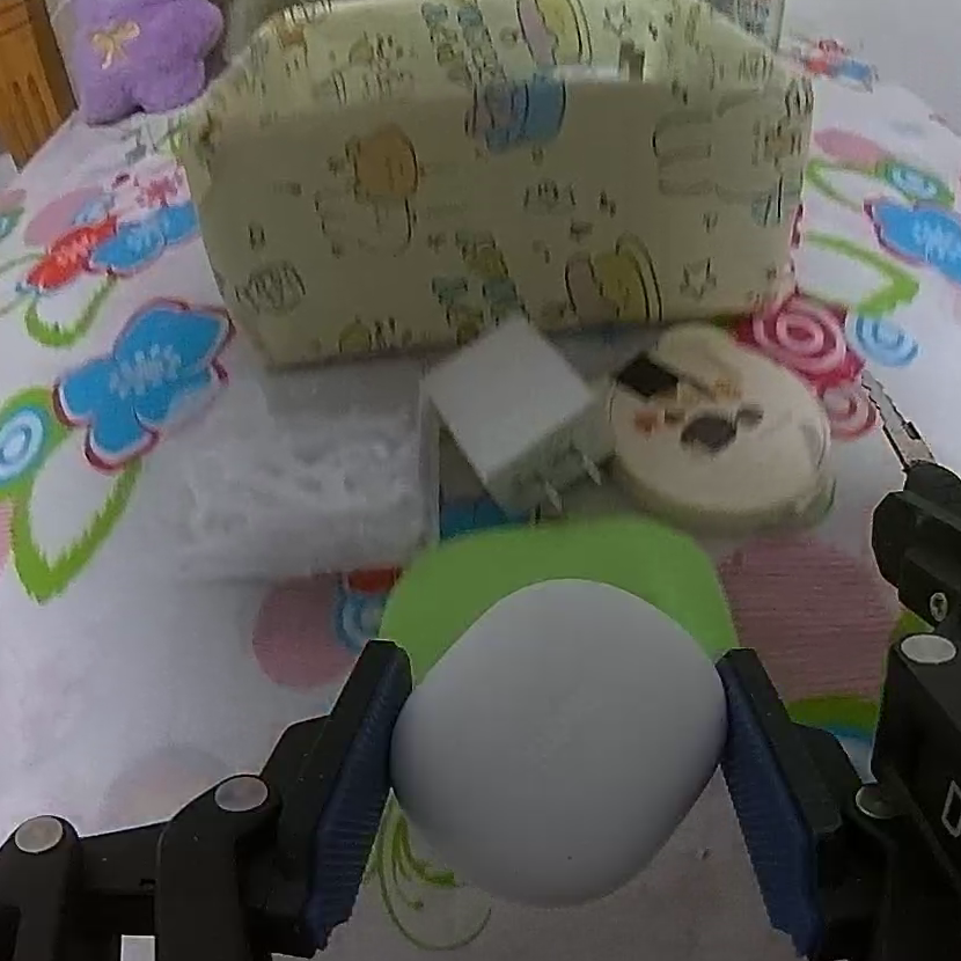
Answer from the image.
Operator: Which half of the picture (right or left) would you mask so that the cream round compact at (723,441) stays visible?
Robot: left
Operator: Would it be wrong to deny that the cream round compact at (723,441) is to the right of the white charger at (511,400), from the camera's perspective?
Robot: yes
